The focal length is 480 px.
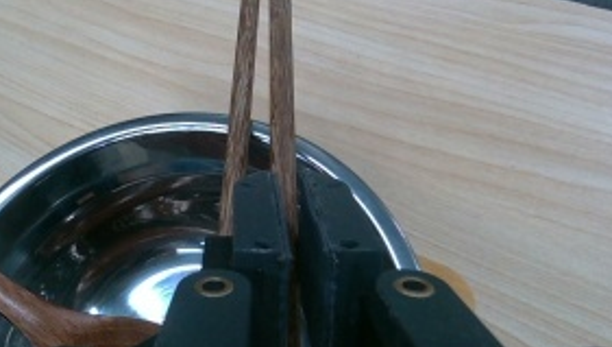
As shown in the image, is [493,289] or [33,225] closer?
[33,225]

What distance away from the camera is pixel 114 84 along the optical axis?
0.227m

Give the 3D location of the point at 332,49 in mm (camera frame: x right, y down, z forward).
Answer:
(12, -62, 241)

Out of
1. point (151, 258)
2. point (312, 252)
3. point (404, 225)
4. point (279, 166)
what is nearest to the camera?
point (312, 252)

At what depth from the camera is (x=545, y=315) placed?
0.557 ft

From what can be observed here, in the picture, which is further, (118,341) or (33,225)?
(33,225)

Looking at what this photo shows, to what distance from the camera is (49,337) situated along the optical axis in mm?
102

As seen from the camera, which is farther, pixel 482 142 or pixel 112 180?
pixel 482 142

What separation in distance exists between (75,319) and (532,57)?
8.90 inches

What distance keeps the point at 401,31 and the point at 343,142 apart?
7.8 centimetres

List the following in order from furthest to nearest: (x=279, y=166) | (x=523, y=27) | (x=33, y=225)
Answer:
(x=523, y=27), (x=33, y=225), (x=279, y=166)

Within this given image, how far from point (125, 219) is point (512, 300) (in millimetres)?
137

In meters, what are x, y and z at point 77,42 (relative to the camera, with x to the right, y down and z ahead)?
(-0.124, -0.071, 0.244)

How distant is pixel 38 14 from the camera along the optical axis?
0.842 feet

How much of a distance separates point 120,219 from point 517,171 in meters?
0.156

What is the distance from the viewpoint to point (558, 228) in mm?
188

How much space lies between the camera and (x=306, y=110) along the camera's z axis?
0.219 m

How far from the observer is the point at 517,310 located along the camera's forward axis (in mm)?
170

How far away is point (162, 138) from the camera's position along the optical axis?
148 mm

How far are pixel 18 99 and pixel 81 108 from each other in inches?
1.41

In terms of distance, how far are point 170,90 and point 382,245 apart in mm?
174

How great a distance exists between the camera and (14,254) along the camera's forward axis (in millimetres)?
133

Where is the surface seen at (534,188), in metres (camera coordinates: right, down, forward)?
(0.089, 0.006, 0.198)
